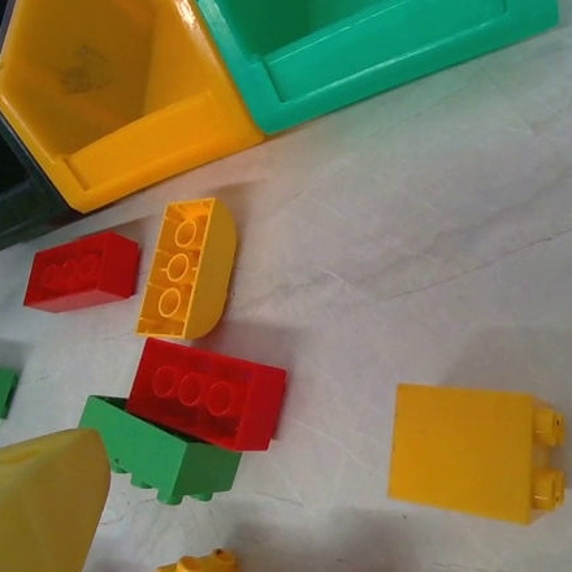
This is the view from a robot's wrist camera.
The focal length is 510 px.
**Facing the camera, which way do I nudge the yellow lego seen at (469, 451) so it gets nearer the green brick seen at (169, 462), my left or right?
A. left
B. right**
B

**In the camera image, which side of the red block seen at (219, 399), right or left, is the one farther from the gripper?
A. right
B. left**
B

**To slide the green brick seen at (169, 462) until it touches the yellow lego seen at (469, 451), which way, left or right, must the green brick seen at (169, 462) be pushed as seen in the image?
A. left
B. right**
B

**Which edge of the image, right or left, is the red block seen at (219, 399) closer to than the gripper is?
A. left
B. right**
A

